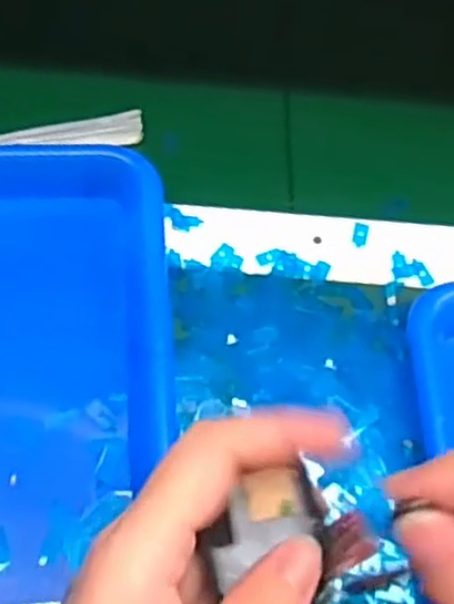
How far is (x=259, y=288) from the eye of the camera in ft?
1.332

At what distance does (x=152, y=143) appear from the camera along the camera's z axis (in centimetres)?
44.6

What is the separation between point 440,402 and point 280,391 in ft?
0.238

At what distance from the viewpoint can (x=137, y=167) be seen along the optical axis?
0.397 meters

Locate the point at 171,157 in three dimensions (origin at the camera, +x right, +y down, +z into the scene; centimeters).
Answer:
(-3.2, -8.4, 44.4)

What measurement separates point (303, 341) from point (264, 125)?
14.7cm

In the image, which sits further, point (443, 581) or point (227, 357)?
point (227, 357)

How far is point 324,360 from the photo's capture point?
38.9 cm

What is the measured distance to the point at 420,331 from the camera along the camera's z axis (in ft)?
1.213

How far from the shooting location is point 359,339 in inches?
15.60

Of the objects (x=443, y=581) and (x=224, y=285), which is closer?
(x=443, y=581)

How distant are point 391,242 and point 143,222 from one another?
0.451ft

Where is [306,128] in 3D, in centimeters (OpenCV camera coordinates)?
(4.9, -10.6, 46.7)

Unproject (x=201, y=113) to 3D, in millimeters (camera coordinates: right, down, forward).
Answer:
(-16, -115, 467)

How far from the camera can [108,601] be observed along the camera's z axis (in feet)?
0.723

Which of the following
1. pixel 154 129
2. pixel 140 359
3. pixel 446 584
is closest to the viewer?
pixel 446 584

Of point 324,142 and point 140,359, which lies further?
point 324,142

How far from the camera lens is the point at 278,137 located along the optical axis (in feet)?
1.512

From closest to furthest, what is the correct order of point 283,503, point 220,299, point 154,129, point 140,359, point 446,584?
point 446,584 → point 283,503 → point 140,359 → point 220,299 → point 154,129

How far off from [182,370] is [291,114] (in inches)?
7.26

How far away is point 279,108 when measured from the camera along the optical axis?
0.475 m

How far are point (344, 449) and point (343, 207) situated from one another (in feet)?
0.695

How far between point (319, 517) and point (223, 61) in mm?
569
